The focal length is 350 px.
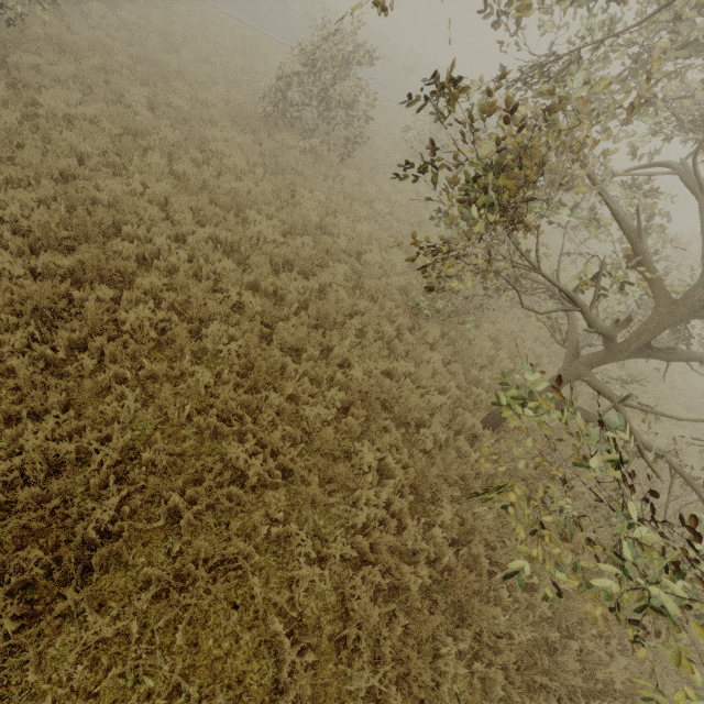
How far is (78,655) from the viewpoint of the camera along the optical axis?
3.48 metres

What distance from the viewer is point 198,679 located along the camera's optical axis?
3.67m

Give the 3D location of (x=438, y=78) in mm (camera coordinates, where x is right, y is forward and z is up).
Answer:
(741, 3021, 2346)

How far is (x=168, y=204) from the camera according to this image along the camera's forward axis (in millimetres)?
7895

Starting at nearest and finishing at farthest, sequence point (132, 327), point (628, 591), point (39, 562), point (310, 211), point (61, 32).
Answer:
point (628, 591) < point (39, 562) < point (132, 327) < point (310, 211) < point (61, 32)

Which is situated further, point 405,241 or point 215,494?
point 405,241

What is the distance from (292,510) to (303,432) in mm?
1237

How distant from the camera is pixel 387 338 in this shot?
7.93 meters

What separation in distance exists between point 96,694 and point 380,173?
1476 centimetres

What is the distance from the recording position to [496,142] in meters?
3.18

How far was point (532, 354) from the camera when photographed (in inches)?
366

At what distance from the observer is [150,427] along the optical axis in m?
5.04

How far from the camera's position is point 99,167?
25.8 feet

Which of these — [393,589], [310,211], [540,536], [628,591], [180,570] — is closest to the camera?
[628,591]

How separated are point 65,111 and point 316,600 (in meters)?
11.3

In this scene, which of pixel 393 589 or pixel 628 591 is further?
pixel 393 589

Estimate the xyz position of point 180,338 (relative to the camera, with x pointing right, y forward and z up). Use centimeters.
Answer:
(-274, 563, 22)

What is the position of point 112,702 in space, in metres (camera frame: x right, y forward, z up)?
(-2.29, 3.37, -3.35)

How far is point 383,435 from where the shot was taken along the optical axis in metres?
5.93

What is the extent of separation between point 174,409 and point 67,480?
1.48m

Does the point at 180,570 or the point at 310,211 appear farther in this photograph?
the point at 310,211

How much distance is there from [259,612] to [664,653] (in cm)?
587

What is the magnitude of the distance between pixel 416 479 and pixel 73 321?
5.76m
